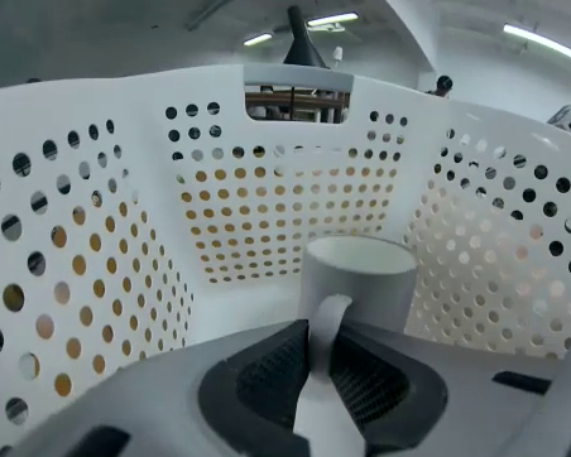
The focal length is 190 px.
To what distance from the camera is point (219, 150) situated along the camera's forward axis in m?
0.129

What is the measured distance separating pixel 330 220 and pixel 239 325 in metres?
0.137

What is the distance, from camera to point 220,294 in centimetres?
19.6

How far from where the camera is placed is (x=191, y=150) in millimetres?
126

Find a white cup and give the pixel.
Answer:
[360, 277]

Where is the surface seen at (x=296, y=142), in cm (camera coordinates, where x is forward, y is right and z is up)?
(13.3, 0.7, 6.4)

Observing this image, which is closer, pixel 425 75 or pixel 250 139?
pixel 250 139

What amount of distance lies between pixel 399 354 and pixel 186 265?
0.179 meters

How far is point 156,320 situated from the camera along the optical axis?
0.384ft

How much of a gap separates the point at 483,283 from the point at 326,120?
5.937 ft

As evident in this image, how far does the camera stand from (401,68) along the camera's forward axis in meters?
3.018

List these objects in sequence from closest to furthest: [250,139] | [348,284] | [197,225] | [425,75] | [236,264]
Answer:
[348,284] → [250,139] → [197,225] → [236,264] → [425,75]

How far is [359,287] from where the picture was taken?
102 mm

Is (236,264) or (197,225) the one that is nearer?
(197,225)

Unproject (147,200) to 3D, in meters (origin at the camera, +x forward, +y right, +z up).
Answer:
(0.127, -0.102, 0.020)

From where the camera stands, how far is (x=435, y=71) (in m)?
2.500

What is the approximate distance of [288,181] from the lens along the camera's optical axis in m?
0.148

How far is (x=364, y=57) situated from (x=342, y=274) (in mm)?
5619
